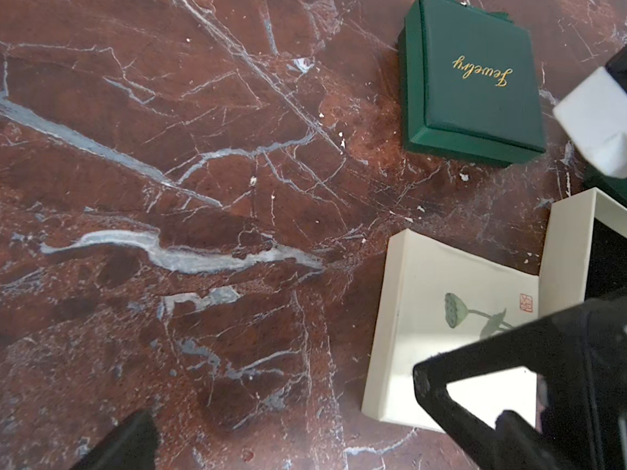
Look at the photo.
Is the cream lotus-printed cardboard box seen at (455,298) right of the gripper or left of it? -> Right.
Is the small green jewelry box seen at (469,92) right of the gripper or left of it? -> Right.
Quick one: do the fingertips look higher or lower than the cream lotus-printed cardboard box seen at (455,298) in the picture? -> In the picture, the fingertips appear lower than the cream lotus-printed cardboard box seen at (455,298).
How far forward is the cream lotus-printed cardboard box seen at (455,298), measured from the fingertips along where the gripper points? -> Looks like 9.2 centimetres.
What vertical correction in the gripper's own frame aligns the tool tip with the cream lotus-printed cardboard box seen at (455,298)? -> You'd move 2.9 centimetres down.
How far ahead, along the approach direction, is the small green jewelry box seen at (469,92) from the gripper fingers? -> 16.0 centimetres ahead.
